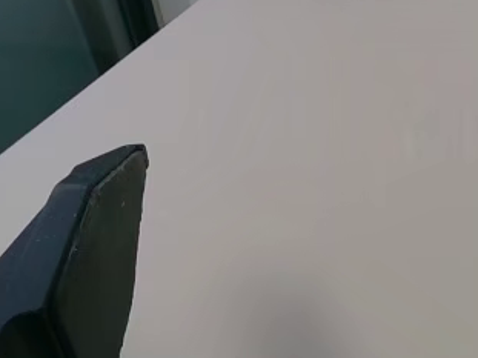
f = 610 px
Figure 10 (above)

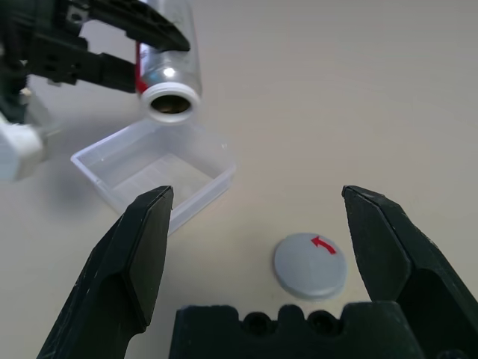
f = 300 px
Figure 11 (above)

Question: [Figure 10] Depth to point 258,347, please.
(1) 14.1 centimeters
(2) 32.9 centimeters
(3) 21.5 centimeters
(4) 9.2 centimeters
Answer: 3

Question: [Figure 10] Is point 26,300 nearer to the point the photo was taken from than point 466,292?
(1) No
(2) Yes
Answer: 2

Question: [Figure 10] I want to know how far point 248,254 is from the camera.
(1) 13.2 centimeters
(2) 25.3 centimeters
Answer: 2

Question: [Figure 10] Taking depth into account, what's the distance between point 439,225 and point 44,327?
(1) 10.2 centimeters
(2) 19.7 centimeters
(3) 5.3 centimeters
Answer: 2

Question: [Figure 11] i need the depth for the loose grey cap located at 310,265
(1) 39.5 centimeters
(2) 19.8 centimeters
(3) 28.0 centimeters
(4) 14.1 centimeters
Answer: 2

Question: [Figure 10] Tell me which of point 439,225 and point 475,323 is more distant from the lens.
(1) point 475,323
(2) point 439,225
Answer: 2

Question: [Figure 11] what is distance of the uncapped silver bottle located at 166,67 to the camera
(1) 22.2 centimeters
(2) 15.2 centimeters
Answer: 1

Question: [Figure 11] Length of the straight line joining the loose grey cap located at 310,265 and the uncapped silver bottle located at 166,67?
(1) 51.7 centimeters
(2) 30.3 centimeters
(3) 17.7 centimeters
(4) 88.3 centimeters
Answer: 3

